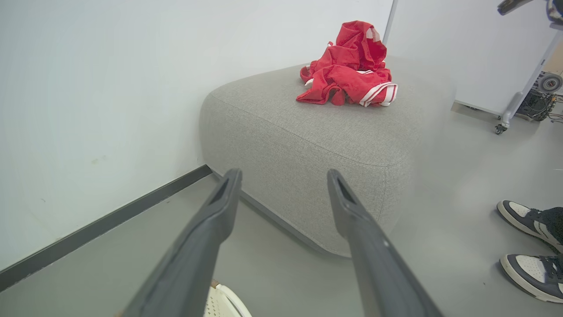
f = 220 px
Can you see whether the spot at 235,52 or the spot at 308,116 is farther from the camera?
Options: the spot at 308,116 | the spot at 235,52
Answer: the spot at 235,52
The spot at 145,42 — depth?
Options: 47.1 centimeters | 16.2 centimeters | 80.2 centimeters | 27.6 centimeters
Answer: 47.1 centimeters
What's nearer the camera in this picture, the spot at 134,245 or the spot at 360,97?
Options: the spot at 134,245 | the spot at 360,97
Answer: the spot at 360,97
